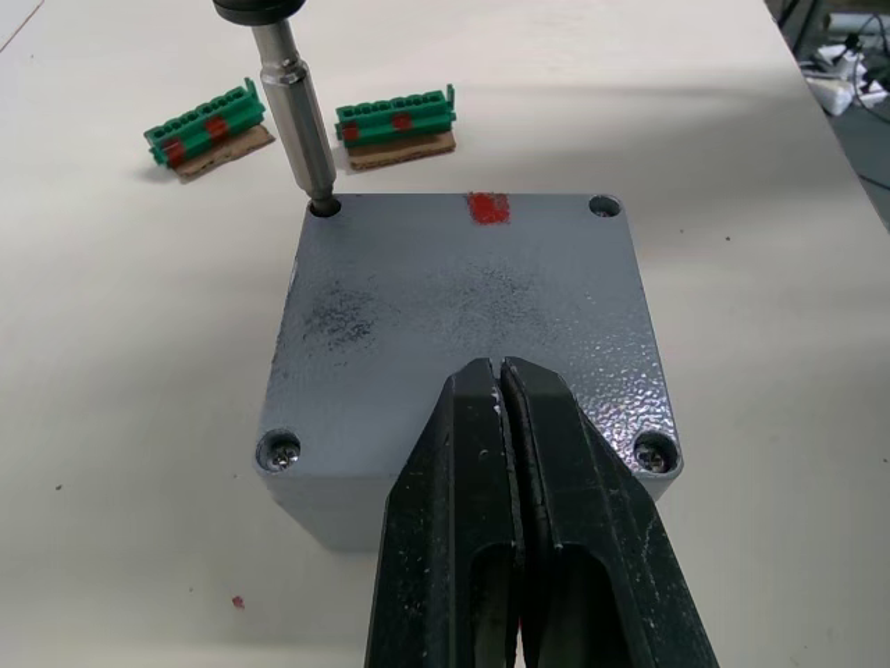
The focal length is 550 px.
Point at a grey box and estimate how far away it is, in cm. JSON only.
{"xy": [406, 291], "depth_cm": 11.3}
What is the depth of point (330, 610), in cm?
12.2
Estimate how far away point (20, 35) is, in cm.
26.1
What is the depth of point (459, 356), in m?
0.104
